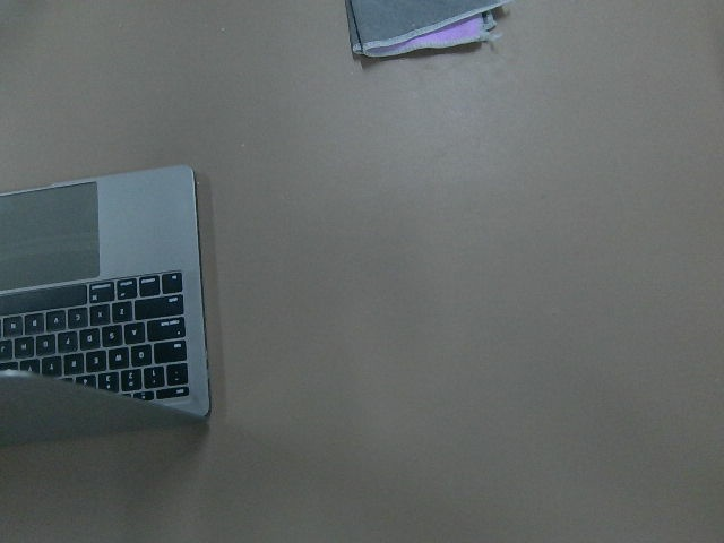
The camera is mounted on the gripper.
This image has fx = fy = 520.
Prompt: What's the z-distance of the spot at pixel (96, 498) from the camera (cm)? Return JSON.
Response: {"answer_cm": 41.2}

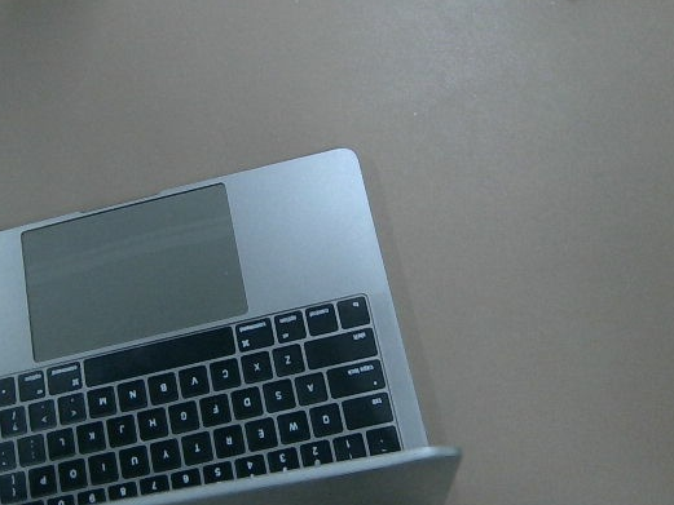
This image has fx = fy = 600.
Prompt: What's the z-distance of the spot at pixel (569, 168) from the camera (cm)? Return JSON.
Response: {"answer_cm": 36.6}

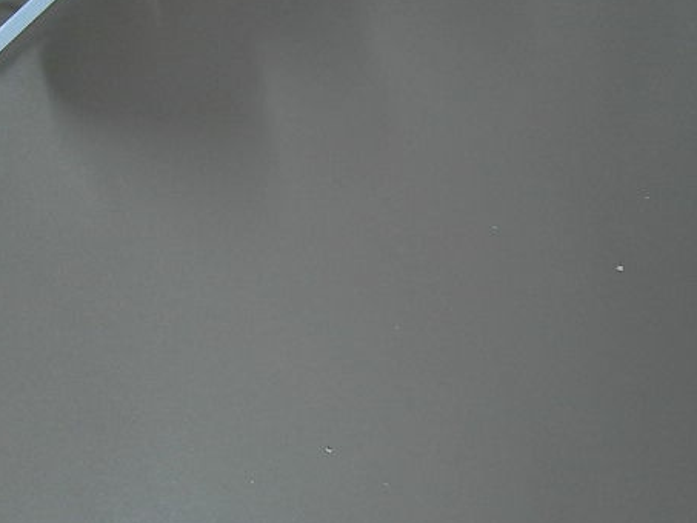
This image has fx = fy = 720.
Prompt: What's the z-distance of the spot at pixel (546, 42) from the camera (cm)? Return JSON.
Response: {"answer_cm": 36.9}

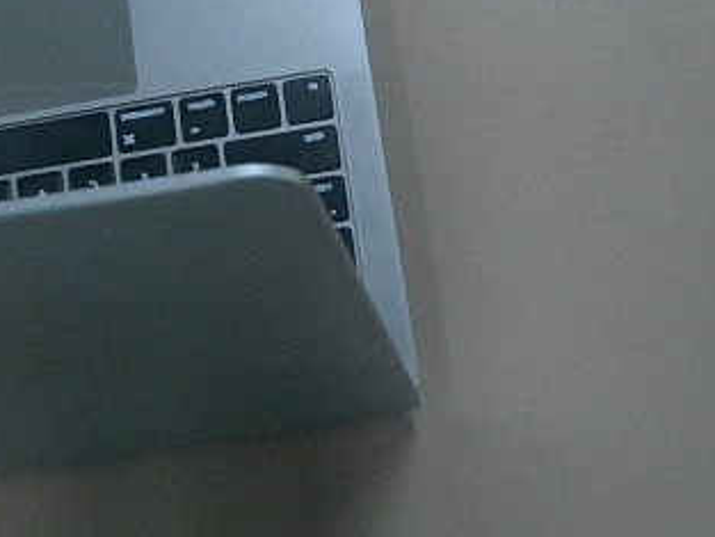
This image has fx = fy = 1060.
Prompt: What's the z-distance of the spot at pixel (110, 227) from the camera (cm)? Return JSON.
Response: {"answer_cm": 17.3}

